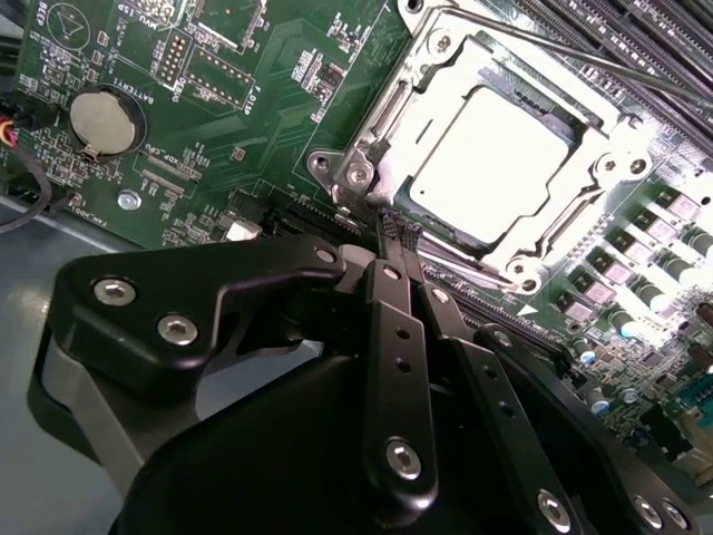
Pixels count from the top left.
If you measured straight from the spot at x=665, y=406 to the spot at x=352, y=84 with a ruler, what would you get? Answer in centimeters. 20.6 centimeters.
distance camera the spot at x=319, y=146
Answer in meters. 0.148 meters.
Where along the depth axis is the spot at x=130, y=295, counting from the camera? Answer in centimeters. 7.4 centimeters.
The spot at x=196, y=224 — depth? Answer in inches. 6.4 inches.
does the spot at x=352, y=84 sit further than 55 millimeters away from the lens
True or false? True.
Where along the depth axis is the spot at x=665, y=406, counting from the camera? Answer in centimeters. 20.8 centimeters.
